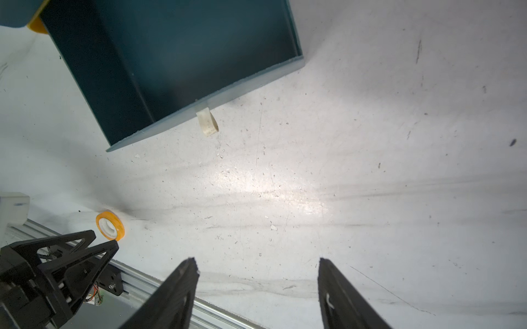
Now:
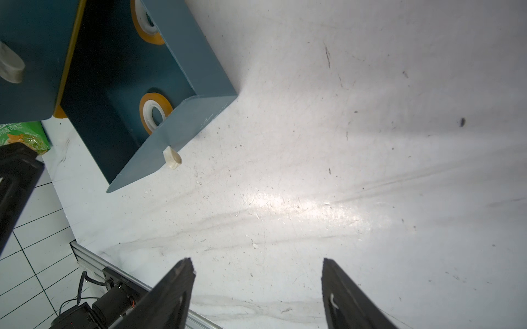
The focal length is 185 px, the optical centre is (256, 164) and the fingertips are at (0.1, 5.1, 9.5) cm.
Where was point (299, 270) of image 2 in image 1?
[315, 252]
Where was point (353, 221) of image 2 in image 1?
[385, 213]
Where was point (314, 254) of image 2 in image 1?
[337, 239]
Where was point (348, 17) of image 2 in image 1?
[455, 15]
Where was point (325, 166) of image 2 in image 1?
[377, 160]
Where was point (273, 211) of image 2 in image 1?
[304, 196]
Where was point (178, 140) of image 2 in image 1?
[215, 104]
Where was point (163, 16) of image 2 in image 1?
out of view
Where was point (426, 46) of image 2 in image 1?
[514, 67]
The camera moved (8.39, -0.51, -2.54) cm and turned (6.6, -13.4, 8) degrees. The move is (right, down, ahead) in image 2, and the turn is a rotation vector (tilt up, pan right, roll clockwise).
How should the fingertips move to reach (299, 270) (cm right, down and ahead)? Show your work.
Same point in image 1: (315, 252)
Lens distortion: small
Without the rotation = (315, 252) rotated by (-6.6, 13.4, -8) degrees = (390, 279)
Shift in x = 390 − 299 = 91 px
Pixels from centre = 390 − 256 = 134 px
Depth = (focal length × move right − pixels from centre × move ahead) / shift = (185 × 8.39 − 134 × (-2.54)) / 91 = (1552.15 − (-340.36)) / 91 = 1892.51 / 91 = 20.8 cm
Right of the camera ≈ 4.8 cm
Down from the camera ≈ 11.1 cm
Offset = (right, down, depth) − fingertips = (4.8, 11.1, 20.8) − (0.1, 5.1, 9.5) = (4.7, 6.0, 11.3) cm
If I closed now, would that point be between the fingertips? no
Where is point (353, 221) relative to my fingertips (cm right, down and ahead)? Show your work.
Same point in image 1: (385, 213)
Lens distortion: small
Without the rotation = (385, 213) rotated by (-6.6, 13.4, -8) degrees = (481, 224)
Shift in x = 481 − 353 = 128 px
Pixels from centre = 481 − 256 = 225 px
Depth = (focal length × move right − pixels from centre × move ahead) / shift = (185 × 8.39 − 225 × (-2.54)) / 128 = (1552.15 − (-571.5)) / 128 = 2123.65 / 128 = 16.6 cm
Right of the camera ≈ 8.7 cm
Down from the camera ≈ 4.7 cm
Offset = (right, down, depth) − fingertips = (8.7, 4.7, 16.6) − (0.1, 5.1, 9.5) = (8.6, -0.4, 7.1) cm
If I closed now, would that point be between the fingertips? no
